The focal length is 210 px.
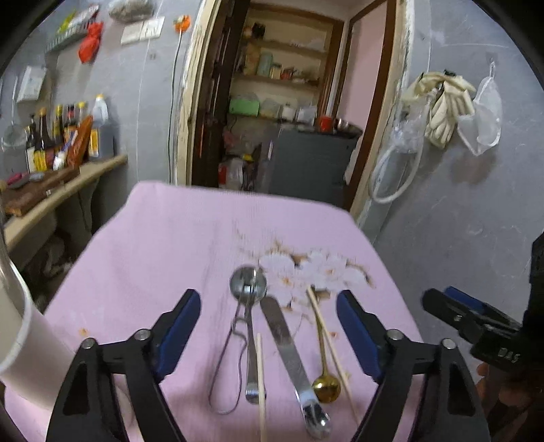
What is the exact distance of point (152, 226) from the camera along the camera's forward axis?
0.979 feet

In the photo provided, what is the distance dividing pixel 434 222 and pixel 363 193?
320mm

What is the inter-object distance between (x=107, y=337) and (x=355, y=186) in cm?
90.8

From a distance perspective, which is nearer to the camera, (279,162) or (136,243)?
(136,243)

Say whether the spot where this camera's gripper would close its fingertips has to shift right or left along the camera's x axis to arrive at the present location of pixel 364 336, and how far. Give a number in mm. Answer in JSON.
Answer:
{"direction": "right", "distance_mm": 40}

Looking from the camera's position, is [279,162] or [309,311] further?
[279,162]

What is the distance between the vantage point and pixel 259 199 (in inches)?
17.14

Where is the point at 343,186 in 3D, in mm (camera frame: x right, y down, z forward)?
(434, -291, 1135)

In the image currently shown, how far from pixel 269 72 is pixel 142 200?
1783mm

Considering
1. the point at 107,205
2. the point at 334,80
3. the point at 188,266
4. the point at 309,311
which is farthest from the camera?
the point at 334,80

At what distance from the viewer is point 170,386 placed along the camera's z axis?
0.13 meters

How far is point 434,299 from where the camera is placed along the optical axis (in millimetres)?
118

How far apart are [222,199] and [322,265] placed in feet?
0.76

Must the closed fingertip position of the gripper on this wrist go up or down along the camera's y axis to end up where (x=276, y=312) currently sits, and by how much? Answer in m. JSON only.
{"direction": "down", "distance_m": 0.047}

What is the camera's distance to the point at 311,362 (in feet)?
0.56

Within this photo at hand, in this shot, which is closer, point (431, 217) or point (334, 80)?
point (431, 217)

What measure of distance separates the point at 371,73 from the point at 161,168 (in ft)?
4.31

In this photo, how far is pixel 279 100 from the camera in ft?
5.41

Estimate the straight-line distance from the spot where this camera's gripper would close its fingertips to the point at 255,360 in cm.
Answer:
8.6

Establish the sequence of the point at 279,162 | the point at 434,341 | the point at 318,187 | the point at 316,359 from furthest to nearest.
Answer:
the point at 318,187 → the point at 279,162 → the point at 434,341 → the point at 316,359

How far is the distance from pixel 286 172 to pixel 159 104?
708 mm

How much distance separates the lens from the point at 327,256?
1.064ft

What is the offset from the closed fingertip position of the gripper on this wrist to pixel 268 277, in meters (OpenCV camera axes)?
(0.000, 0.017, 0.137)

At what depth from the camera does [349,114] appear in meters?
1.24

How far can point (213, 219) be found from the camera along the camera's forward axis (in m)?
0.35

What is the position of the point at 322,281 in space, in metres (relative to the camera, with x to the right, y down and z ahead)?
(0.073, 0.061, 0.276)

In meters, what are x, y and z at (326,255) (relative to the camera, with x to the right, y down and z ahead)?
(0.093, 0.030, 0.326)
